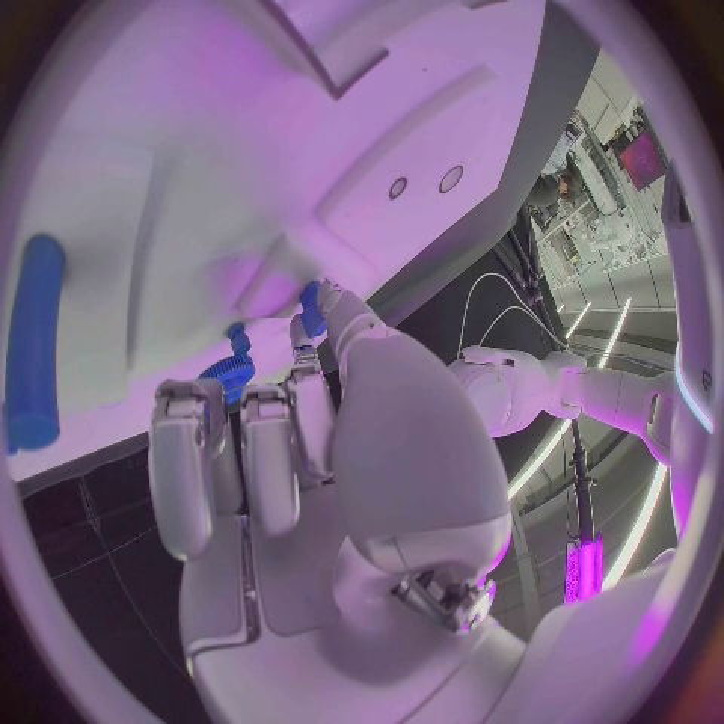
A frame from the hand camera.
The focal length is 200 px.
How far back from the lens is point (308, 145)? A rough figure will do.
Roughly 6 centimetres from the viewpoint.
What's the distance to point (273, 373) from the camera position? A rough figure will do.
26 centimetres.
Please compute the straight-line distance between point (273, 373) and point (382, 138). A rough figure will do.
Roughly 25 centimetres.
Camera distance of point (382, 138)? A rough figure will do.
That's 7 centimetres.
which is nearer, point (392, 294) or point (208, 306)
The closer one is point (208, 306).
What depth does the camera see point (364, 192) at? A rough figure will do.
Estimated at 9 centimetres.
